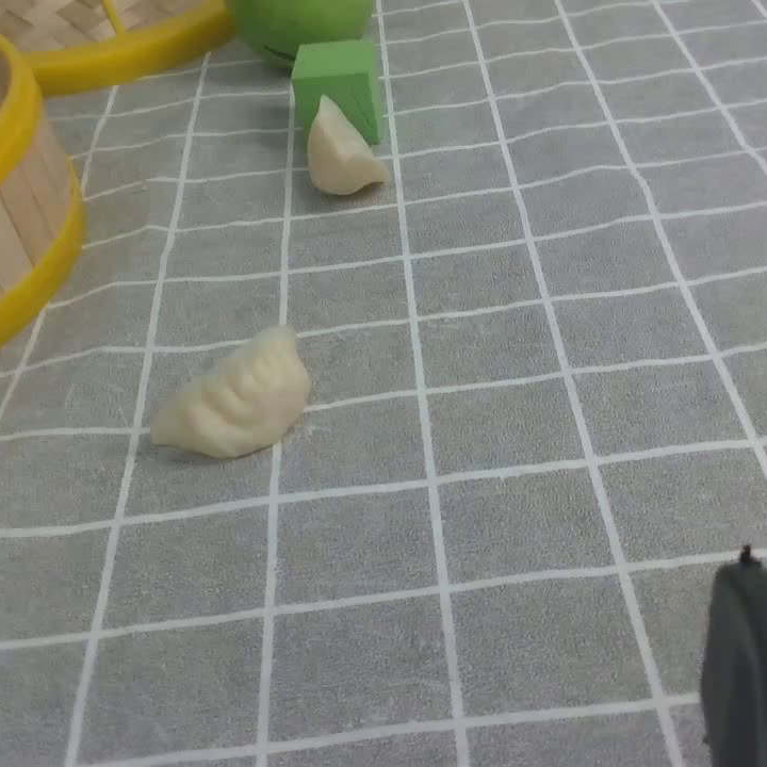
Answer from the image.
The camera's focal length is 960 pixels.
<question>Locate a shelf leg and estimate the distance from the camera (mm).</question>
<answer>I can't tell, because I don't see any shelf leg.</answer>
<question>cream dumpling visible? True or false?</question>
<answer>true</answer>
